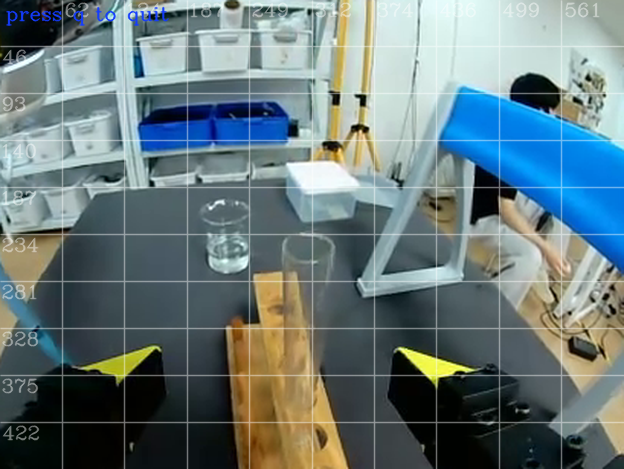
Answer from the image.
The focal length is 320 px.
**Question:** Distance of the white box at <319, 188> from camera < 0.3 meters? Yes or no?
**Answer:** No

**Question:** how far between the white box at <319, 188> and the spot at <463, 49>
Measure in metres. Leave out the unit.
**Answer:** 2.69

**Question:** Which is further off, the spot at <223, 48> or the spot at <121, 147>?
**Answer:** spot at <121, 147>

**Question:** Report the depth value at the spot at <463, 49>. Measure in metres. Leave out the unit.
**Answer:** 2.27

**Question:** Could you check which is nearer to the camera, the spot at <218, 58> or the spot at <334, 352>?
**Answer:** spot at <334, 352>

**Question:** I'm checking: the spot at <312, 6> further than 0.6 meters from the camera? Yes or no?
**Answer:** Yes

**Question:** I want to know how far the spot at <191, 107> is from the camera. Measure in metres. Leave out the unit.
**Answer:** 2.00

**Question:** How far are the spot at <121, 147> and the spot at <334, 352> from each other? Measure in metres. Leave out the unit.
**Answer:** 1.88

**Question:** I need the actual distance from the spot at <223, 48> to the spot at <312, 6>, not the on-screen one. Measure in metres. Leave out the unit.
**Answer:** 0.54

